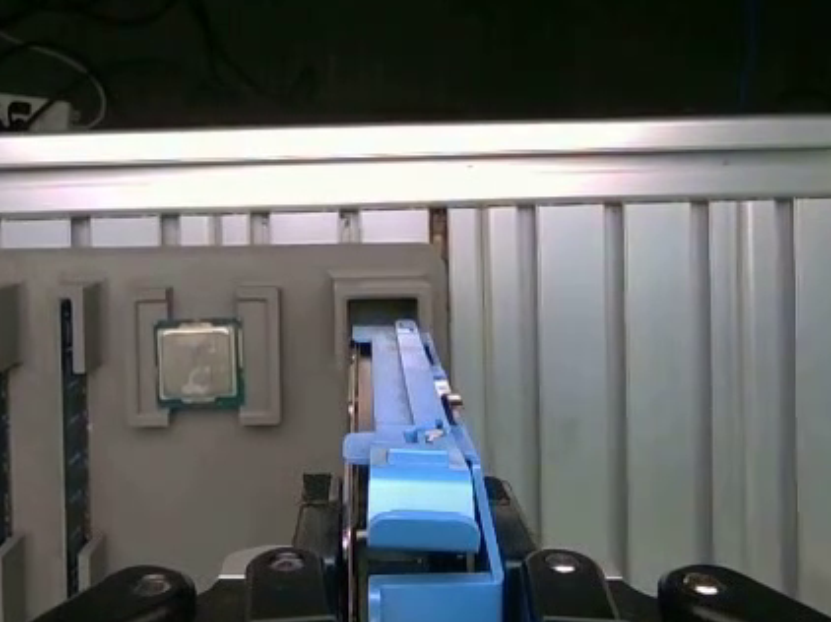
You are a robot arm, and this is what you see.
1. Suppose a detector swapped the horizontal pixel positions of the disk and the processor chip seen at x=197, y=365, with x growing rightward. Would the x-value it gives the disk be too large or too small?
too small
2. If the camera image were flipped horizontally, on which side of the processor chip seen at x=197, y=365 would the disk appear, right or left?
left
